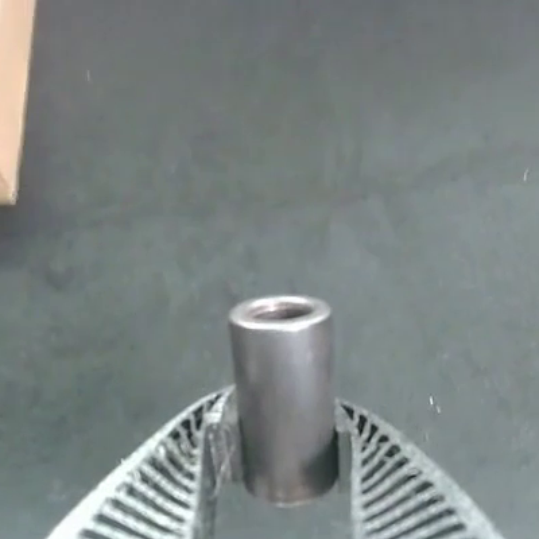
Quick question, how long is the dark sleeve? [cm] A rough figure will do. Write numbers in words. Answer: Four centimetres
will need to grip the dark sleeve, how wide is it
[cm] A rough figure will do. Write numbers in words. Answer: Two centimetres
